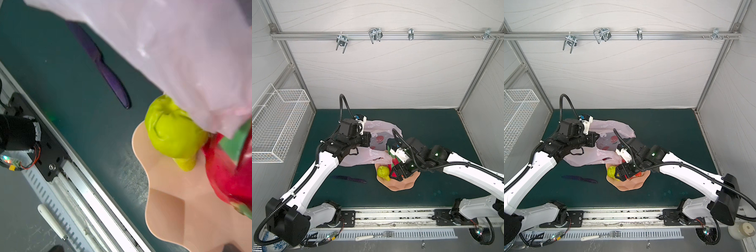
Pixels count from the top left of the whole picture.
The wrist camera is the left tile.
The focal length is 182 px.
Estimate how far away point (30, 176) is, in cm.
39.3
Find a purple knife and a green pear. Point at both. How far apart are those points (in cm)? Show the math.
Purple knife: pixel (99, 61), depth: about 31.8 cm
Green pear: pixel (172, 135), depth: about 16.8 cm
Difference across the image: about 16.7 cm
Depth difference = 31.8 - 16.8 = 15.0 cm
Total distance = sqrt(difference across the image^2 + depth difference^2) = sqrt(16.7^2 + 15.0^2) = 22.4 cm
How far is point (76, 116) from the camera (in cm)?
34.3
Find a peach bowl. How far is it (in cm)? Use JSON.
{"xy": [183, 214], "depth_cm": 22.9}
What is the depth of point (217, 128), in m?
0.117
